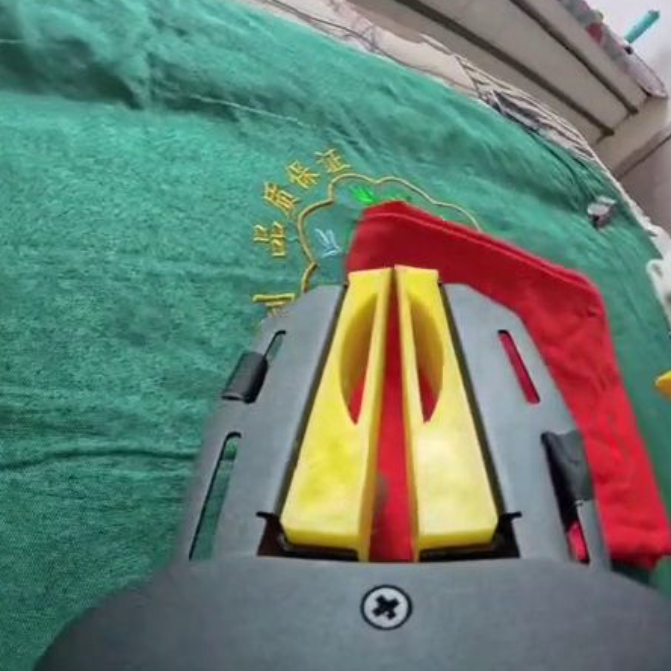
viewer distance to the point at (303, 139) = 33.5 cm
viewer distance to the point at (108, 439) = 16.9 cm
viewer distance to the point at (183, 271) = 22.6 cm
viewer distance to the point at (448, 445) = 7.6 cm
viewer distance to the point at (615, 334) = 47.3 cm
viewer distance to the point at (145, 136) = 25.9 cm
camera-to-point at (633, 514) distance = 27.3 cm
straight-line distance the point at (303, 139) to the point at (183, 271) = 17.8 cm
